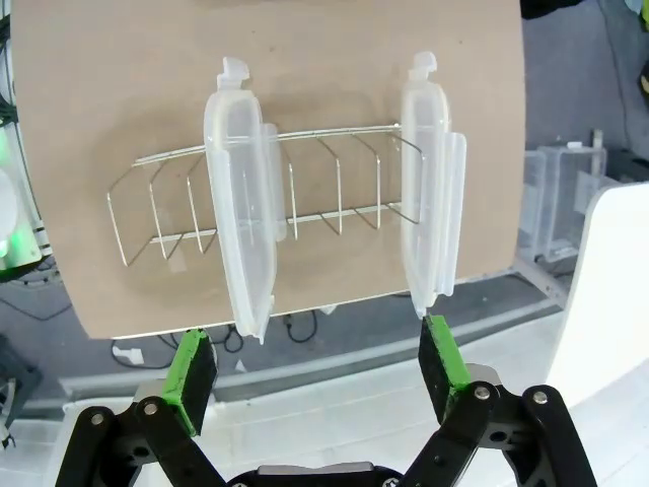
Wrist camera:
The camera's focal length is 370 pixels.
Operator: the spot at (619, 261) further from lens than the spot at (214, 151)
Yes or no?
Robot: Yes.
Operator: I'd like to know which is nearer the camera: the spot at (412, 434) or the spot at (571, 227).
Robot: spot at (412, 434)
Operator: Which of the spot at (506, 147) and the spot at (83, 194) is at the greater distance from the camera?
Robot: spot at (506, 147)
Operator: What distance is there between the spot at (571, 227) and the spot at (214, 151)? Answer in mm. Leave out the unit.
Robot: 1957
